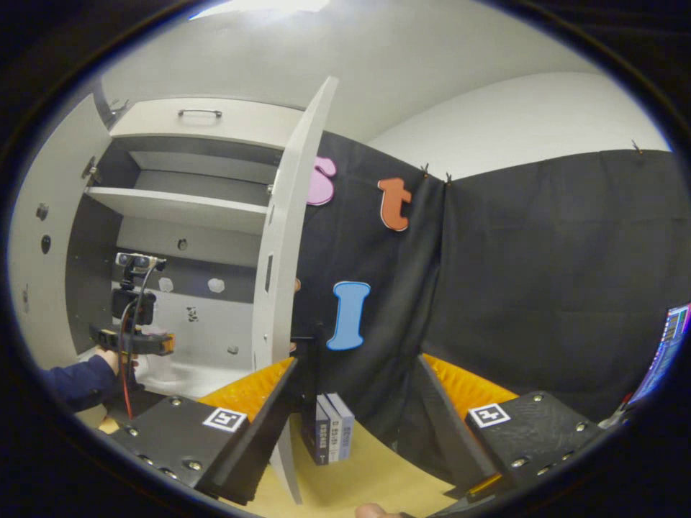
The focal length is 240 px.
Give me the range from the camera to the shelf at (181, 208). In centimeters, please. Approx. 39.8 cm.
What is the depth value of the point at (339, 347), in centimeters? Approx. 82.9 cm.
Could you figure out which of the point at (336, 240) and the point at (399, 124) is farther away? The point at (399, 124).
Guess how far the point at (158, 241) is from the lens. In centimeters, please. Approx. 51.7 cm.
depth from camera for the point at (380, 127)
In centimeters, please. Approx. 162.6 cm.
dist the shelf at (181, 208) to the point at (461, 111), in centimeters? Approx. 158.5 cm.
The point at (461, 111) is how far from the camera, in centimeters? Approx. 105.2 cm.
